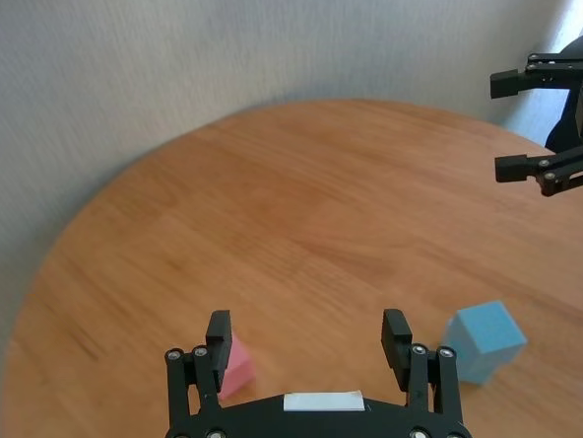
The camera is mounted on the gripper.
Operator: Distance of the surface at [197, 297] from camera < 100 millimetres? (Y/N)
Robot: N.
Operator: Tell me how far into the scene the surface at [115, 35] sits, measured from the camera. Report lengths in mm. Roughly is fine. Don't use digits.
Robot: Four hundred twenty-two millimetres.
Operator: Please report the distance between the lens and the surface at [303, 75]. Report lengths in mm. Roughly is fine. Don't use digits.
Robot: Six hundred eighteen millimetres.
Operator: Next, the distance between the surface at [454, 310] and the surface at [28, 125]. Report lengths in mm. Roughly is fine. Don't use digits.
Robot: Four hundred seventy millimetres.
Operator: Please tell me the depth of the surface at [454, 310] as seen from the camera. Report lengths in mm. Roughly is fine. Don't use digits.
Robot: Three hundred twenty millimetres.
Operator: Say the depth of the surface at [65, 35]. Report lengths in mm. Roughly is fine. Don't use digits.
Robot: Three hundred ninety-two millimetres.
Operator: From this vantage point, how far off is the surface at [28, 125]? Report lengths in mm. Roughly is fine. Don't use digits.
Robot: Four hundred fifteen millimetres.
